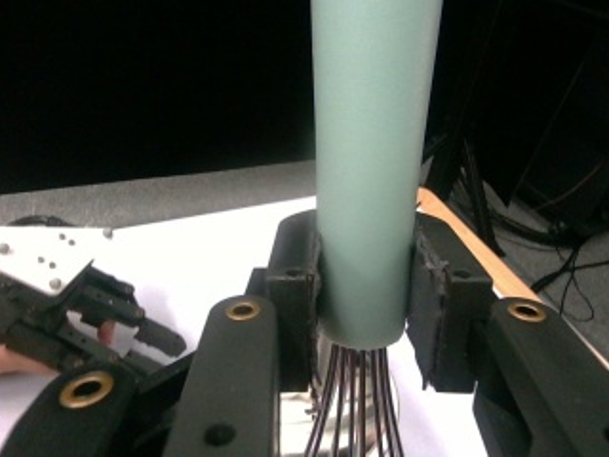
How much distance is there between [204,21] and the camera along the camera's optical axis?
1073 millimetres

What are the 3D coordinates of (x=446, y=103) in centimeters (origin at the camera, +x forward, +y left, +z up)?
(147.2, -51.3, 45.0)

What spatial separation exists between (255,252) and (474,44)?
1145 mm

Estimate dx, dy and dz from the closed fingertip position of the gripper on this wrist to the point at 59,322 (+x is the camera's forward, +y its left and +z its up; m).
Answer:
(0.179, 0.182, -0.059)

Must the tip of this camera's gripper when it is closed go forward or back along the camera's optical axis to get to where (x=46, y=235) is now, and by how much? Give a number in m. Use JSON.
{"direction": "forward", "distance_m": 0.155}

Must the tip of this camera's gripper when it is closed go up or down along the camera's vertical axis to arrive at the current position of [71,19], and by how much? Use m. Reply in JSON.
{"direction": "up", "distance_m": 0.490}

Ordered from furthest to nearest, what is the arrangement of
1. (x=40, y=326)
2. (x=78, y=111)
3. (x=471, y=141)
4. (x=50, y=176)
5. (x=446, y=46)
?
(x=471, y=141) → (x=446, y=46) → (x=50, y=176) → (x=78, y=111) → (x=40, y=326)

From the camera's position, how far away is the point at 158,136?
1.256 meters

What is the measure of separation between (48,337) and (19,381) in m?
0.109

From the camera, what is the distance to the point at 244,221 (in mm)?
526

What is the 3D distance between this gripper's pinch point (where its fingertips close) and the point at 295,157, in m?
1.413

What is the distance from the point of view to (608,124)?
123.0 cm

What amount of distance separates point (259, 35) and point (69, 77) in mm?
501

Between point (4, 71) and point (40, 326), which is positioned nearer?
point (40, 326)

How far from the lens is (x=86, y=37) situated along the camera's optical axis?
3.301 feet

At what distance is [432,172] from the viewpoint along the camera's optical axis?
160.8cm

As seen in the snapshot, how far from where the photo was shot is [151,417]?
6.3 centimetres

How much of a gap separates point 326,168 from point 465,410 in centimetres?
35.0

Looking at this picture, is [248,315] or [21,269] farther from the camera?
[21,269]

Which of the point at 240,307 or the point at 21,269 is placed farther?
the point at 21,269

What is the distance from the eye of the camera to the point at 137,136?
4.045ft

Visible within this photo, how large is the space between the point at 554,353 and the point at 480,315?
0.016 m

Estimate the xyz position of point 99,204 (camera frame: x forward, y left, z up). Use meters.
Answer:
(1.349, 0.656, 0.076)

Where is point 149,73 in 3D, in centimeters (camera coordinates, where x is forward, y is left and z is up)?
(111.5, 41.3, 41.5)

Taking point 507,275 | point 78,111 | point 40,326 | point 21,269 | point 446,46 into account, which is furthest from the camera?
point 446,46

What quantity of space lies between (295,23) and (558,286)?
119.8 centimetres

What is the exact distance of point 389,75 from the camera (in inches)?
2.94
